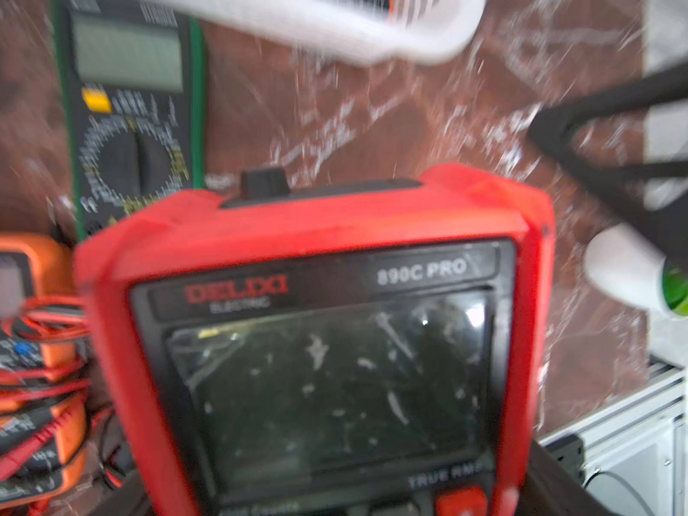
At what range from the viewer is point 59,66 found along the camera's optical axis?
7.56 inches

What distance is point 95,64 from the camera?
0.196 metres

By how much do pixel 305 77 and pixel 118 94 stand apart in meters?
0.139

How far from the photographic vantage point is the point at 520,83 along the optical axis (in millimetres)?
309

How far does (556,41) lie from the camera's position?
0.314 metres

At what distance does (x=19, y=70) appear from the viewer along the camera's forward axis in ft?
0.676

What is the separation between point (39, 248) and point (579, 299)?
21.00 inches

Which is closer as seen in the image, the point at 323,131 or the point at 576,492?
the point at 576,492

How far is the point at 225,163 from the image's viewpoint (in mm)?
245

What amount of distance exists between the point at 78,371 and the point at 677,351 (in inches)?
29.54

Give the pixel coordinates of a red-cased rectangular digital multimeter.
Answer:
(320,357)

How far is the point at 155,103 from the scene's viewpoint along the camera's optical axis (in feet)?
0.673

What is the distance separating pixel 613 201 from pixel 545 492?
0.092 m

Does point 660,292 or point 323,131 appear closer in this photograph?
point 323,131

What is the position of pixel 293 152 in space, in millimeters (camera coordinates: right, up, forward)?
(-45, 88, 258)

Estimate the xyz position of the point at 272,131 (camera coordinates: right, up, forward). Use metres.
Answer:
(-0.061, 0.103, 0.252)

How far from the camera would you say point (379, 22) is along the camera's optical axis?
161mm
